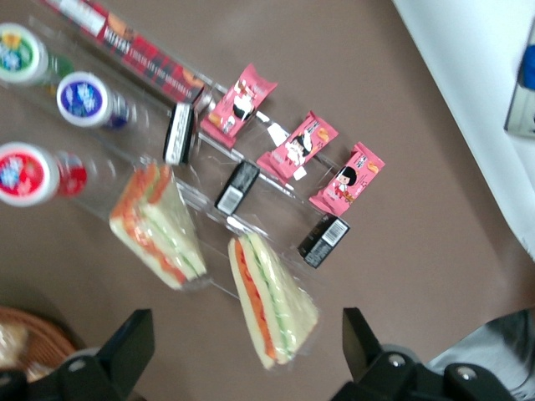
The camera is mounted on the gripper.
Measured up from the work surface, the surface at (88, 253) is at 0.0 cm.
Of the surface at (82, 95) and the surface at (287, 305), the surface at (287, 305) is higher.
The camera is 55.2 cm above the work surface.
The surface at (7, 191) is 23.3 cm above the work surface.
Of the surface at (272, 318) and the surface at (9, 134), the surface at (9, 134) is lower.
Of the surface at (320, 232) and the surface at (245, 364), the surface at (245, 364) is lower.
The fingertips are 40.1 cm off the work surface.
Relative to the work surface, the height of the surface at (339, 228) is 14.4 cm.
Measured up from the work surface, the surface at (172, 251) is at 20.7 cm.
